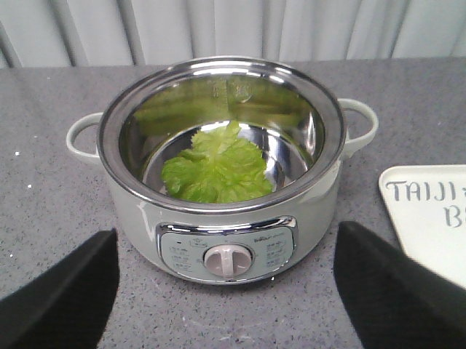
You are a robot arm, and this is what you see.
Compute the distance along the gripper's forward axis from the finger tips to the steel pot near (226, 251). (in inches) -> 5.3
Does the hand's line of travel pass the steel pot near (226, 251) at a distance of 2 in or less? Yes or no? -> No.
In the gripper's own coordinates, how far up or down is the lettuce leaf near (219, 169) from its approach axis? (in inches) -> down by 3.3
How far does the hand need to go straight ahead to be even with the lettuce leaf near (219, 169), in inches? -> 10.2
